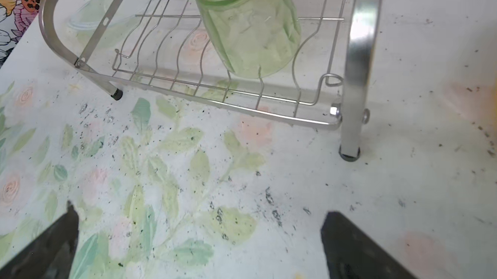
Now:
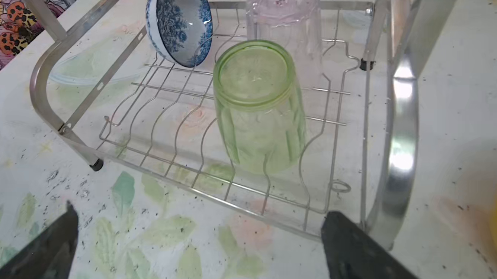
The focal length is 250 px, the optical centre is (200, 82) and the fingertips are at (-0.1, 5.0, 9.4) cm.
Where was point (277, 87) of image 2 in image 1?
out of view
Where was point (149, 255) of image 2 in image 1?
[166, 160]
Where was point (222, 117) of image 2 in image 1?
[206, 24]
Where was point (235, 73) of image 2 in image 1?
out of view
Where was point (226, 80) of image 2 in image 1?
out of view
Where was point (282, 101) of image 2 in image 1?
out of view
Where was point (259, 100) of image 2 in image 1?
out of view
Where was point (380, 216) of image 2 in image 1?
[346, 88]
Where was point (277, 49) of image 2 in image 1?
out of view
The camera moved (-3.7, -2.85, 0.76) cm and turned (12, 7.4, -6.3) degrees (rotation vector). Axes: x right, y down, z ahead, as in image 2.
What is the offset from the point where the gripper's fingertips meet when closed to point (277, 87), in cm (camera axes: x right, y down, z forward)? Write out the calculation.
Match in image 1: out of view, so can't triangulate
Estimated depth ≈ 17.3 cm
Right of the camera = (x − centre x) × depth ÷ focal length = (277 − 200) × 17.3 ÷ 250 = 5.3 cm
Down from the camera = (y − centre y) × depth ÷ focal length = (87 − 82) × 17.3 ÷ 250 = 0.3 cm
From the fingertips = (right, down, depth) − fingertips = (5.3, 0.3, 17.3) − (-0.1, 5.0, 9.4) = (5.4, -4.7, 7.9) cm
If I closed now, would that point be between the fingertips? no
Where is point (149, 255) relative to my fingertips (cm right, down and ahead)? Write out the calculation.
Match in image 1: (166, 160)
Lens distortion: small, but non-square pixels can throw off triangulation
Estimated depth ≈ 26.0 cm
Right of the camera ≈ -5.3 cm
Down from the camera ≈ 16.7 cm
From the fingertips = (right, down, depth) − fingertips = (-5.3, 16.7, 26.0) − (-0.1, 5.0, 9.4) = (-5.2, 11.7, 16.6) cm
If I closed now, would that point be between the fingertips? no
